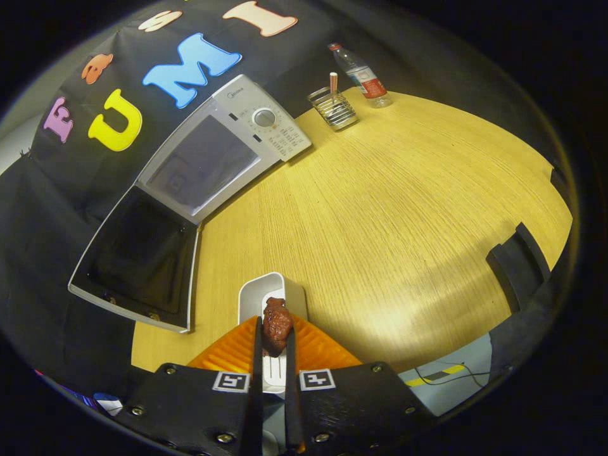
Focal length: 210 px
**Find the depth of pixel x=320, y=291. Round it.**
about 24 cm

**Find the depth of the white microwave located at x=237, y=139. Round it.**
about 38 cm

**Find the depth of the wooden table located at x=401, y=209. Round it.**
about 24 cm

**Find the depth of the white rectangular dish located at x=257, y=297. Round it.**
about 23 cm

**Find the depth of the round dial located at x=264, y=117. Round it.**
about 33 cm

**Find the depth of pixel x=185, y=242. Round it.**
about 43 cm

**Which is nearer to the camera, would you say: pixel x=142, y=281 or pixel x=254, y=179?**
pixel x=142, y=281

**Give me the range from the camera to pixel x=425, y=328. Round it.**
about 15 cm

